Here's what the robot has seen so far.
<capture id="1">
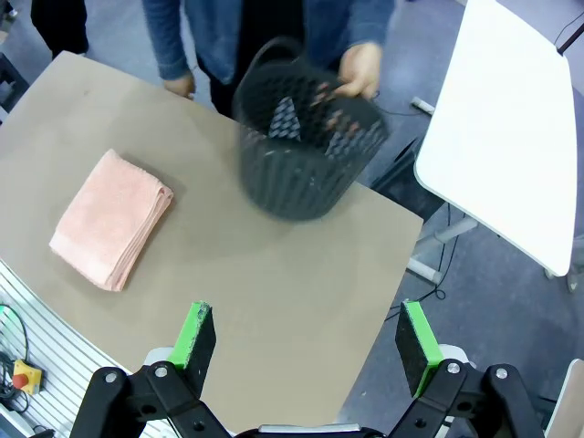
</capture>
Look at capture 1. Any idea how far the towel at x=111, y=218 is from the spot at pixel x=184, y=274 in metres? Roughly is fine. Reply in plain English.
I'd say 0.19 meters.
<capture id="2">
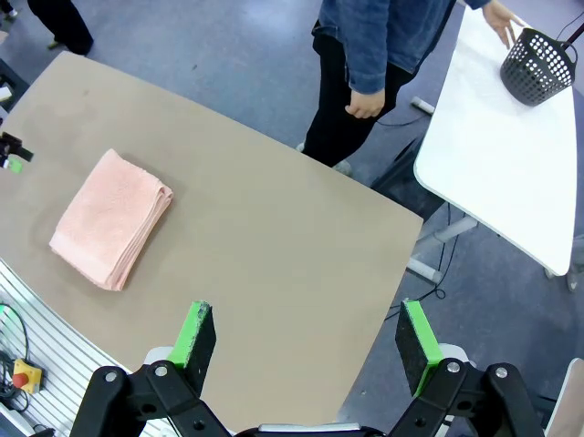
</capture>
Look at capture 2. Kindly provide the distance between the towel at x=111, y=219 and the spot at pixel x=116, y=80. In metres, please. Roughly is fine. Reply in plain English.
It comes to 0.44 meters.
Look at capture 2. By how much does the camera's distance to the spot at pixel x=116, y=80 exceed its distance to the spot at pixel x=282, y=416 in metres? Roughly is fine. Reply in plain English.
0.18 meters farther.
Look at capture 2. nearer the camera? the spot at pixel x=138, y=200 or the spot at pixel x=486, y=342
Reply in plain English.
the spot at pixel x=138, y=200
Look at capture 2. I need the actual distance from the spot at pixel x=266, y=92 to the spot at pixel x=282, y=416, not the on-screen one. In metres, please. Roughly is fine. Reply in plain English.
Just about 1.70 meters.
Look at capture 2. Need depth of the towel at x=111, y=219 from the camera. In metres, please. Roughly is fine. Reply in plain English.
Depth: 0.60 meters.
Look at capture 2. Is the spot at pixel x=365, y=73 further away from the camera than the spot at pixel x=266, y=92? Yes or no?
no
